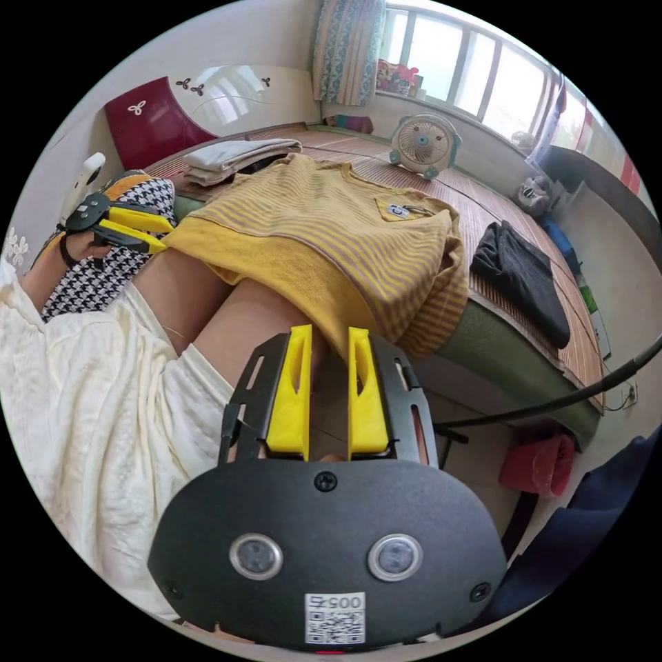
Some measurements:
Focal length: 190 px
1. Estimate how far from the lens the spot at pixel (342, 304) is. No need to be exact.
9 inches
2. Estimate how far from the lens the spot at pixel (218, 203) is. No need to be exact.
11 inches
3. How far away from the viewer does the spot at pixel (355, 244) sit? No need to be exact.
9 inches
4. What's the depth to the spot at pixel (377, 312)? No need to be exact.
9 inches
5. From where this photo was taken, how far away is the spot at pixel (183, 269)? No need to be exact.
9 inches
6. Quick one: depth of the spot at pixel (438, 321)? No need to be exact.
13 inches
